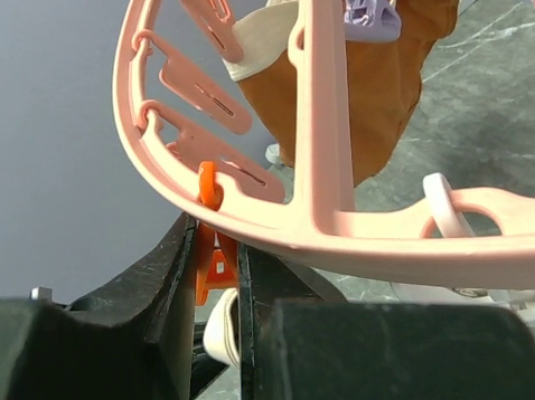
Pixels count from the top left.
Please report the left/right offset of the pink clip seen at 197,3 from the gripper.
1.7 cm to the left

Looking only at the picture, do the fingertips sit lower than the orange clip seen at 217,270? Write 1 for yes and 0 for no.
0

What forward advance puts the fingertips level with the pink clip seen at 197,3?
about 15.0 cm

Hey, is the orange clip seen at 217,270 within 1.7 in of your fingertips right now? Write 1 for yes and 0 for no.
1

